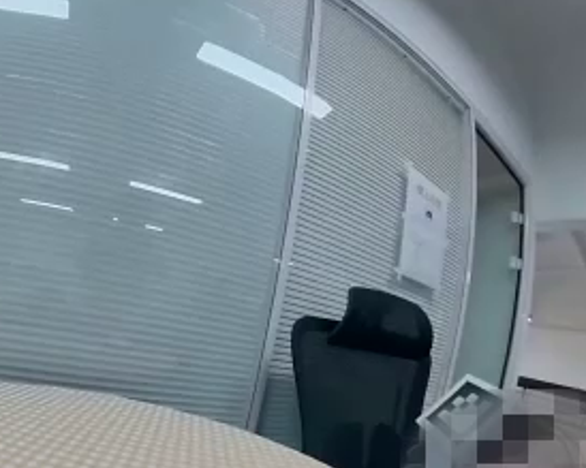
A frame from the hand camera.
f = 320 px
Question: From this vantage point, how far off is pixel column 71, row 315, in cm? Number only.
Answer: 60.8

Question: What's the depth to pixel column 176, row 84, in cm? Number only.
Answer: 87.8

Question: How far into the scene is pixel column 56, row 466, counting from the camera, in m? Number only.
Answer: 0.225

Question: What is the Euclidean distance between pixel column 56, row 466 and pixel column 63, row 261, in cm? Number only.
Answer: 52.0

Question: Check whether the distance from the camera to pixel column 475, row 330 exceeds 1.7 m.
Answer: yes

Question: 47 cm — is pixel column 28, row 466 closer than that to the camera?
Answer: yes

